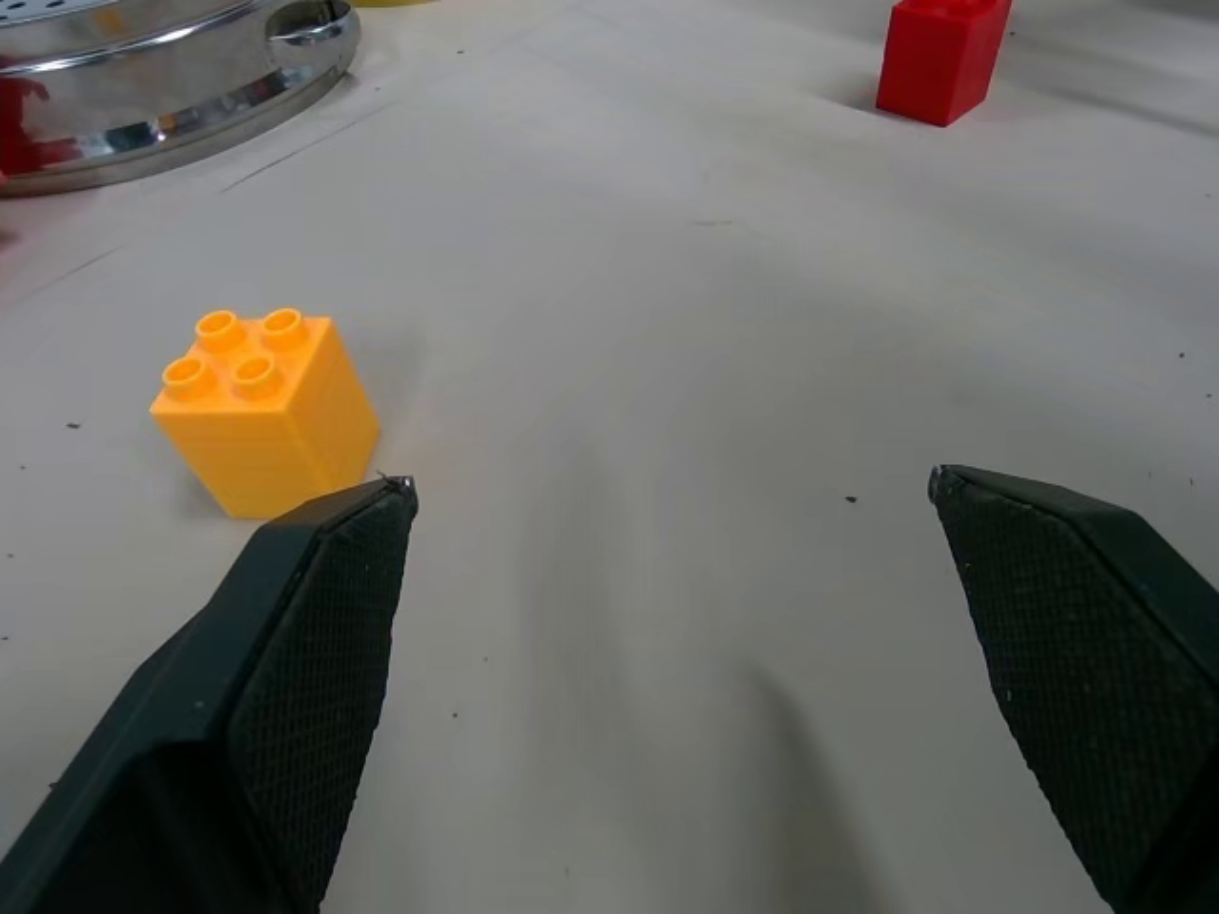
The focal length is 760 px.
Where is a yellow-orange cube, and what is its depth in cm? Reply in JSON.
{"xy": [267, 408], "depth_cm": 15.3}
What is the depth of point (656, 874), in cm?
11.9
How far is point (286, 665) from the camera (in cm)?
6.4
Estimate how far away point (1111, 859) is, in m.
0.066
